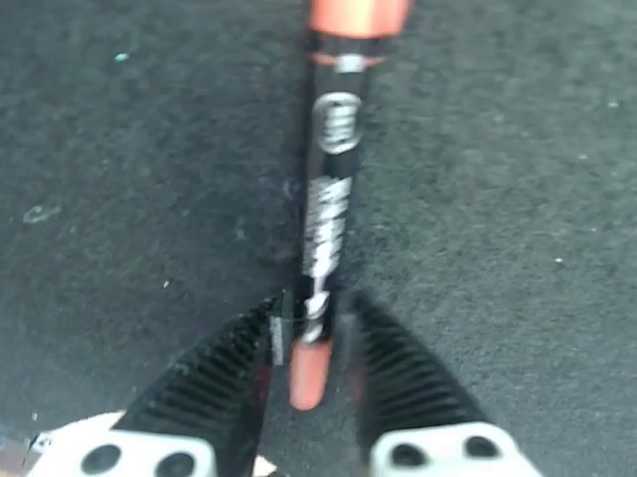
Please tell me the depth of the surface at (219, 14) as seen from the camera. Round it. -> 0.09 metres
depth from camera for the surface at (164, 218)
Round it. -> 0.12 metres
how far away is the surface at (416, 67) from the camera in this shot
Round it. -> 0.09 metres
What depth does the camera see the surface at (322, 384) at? Round it. -> 0.15 metres
The surface at (361, 377) is it farther from camera than the surface at (310, 249)? (Y/N) -> N
